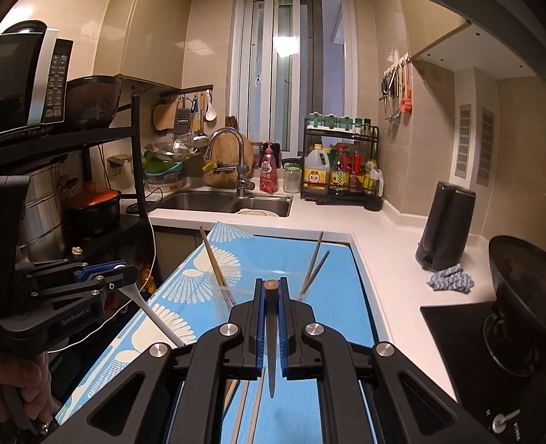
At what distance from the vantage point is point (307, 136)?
3.788 feet

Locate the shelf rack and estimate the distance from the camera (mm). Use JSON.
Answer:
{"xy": [137, 166], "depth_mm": 752}

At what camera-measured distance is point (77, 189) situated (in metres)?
0.753

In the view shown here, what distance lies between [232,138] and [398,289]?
1.139 m

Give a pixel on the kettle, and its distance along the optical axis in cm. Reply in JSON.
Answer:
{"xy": [445, 229], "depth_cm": 47.0}

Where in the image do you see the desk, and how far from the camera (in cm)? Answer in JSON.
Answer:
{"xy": [393, 270], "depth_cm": 54.1}

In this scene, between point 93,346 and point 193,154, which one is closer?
point 93,346

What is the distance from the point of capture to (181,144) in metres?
1.222

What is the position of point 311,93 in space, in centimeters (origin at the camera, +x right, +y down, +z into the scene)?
(23.3, -78.5, 121.6)

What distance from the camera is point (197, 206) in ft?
4.240

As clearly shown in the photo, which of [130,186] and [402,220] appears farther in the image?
[130,186]

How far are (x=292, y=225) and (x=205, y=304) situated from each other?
43.6cm

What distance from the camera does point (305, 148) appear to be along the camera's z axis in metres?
1.178

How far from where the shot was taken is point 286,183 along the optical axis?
1.263 metres

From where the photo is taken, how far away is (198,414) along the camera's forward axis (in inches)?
1.47

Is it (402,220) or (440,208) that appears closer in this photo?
(440,208)

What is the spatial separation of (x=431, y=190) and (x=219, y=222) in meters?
0.858

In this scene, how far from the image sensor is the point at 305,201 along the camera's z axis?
3.701ft

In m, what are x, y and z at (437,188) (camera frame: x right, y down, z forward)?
(0.437, -0.093, 0.483)

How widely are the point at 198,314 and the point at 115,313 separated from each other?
0.552 metres
